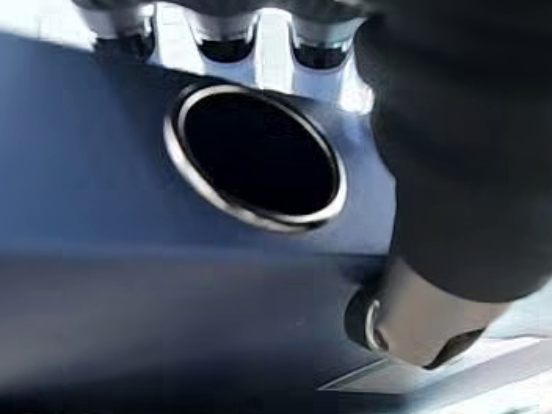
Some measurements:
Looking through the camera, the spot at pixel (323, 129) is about 12.3 cm away.
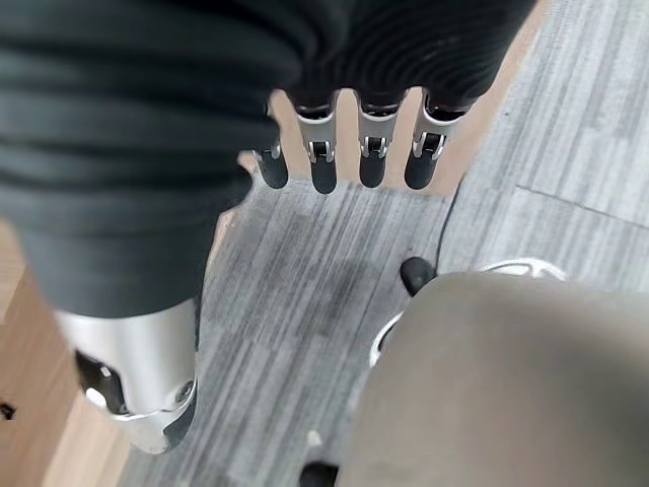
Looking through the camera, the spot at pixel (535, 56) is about 64.7 cm away.
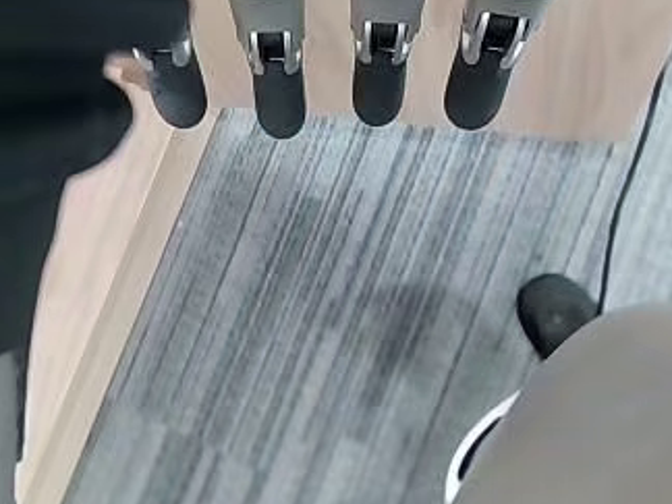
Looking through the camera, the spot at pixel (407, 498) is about 61.8 cm away.
